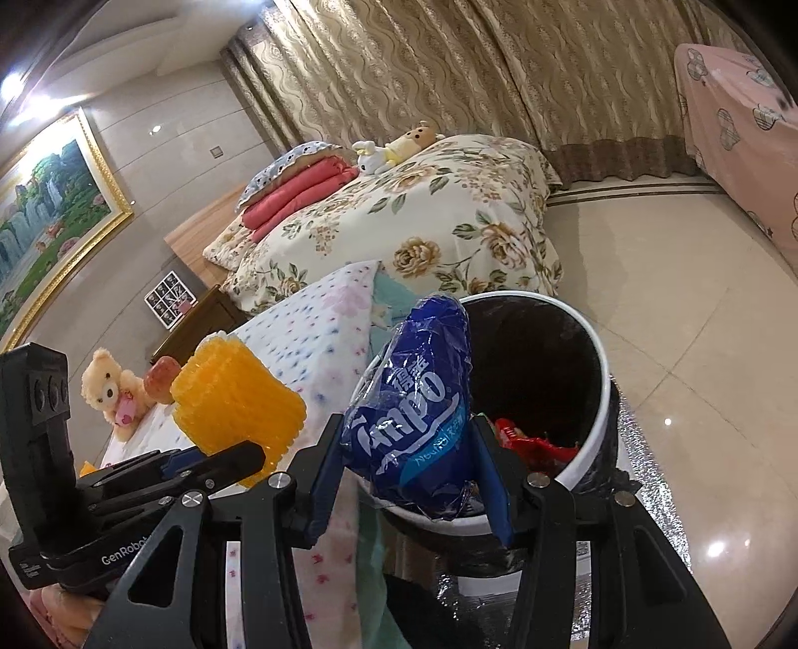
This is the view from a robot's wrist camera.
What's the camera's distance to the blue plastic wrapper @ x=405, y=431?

It's about 0.098 m away.

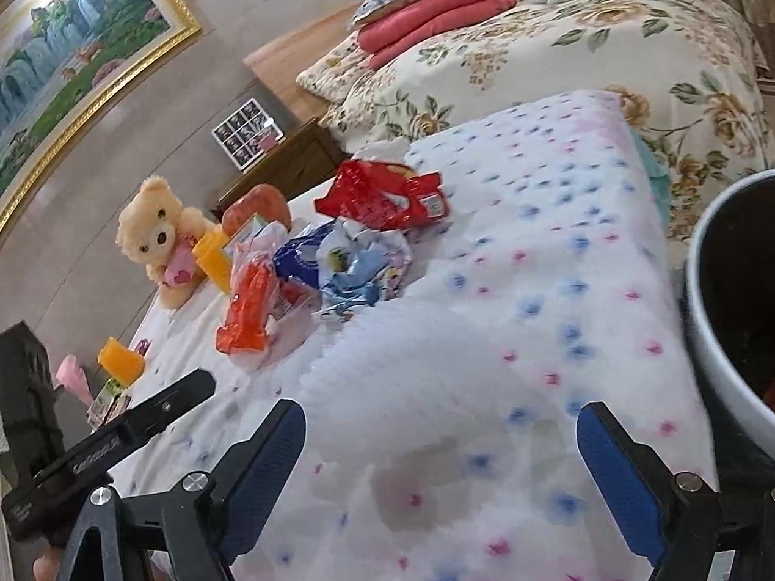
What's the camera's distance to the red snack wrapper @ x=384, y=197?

It's about 0.239 m away.

